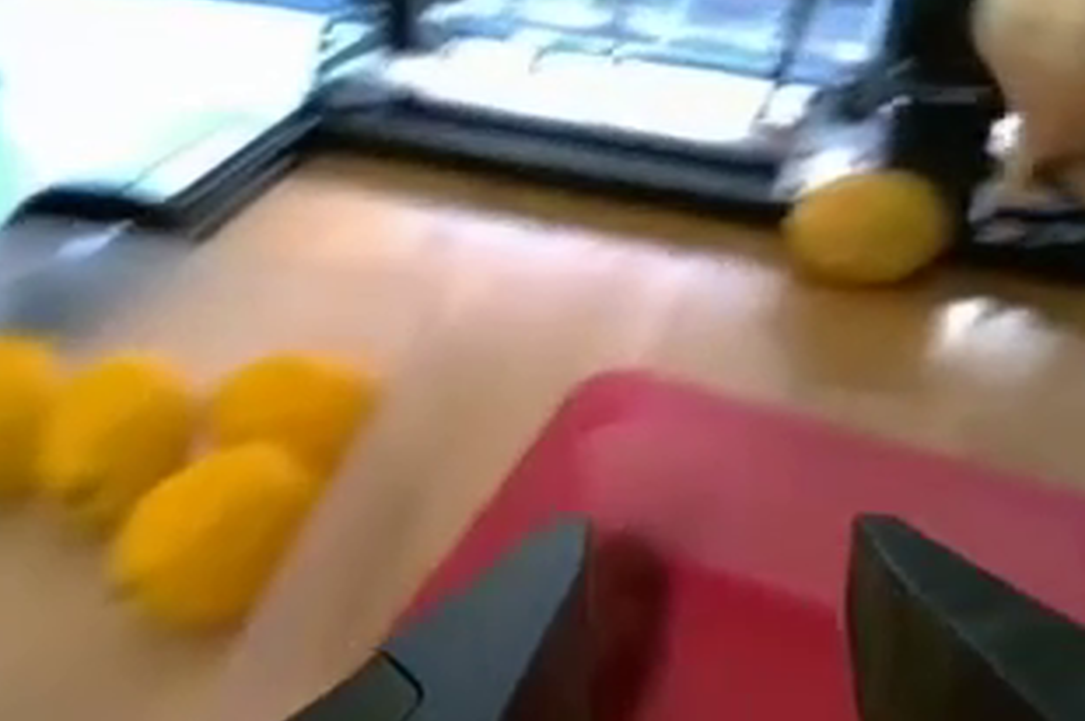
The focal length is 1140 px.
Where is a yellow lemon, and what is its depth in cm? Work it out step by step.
Pixel: (211, 526)
Opposite edges: (157, 621), (258, 444)
Size in pixels = sqrt((258 - 157)**2 + (621 - 444)**2) = 204 px
Actual size ~ 6.2 cm
Distance = focal length * actual size / size in pixels = 1140 * 6.2 / 204 = 34.6 cm
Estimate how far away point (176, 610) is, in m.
0.351
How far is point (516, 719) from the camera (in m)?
0.066
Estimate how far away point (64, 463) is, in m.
0.379
